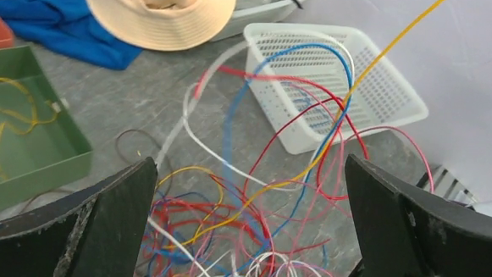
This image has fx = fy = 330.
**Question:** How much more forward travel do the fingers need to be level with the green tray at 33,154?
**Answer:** 15.2 centimeters

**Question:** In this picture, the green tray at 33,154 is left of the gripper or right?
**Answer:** left

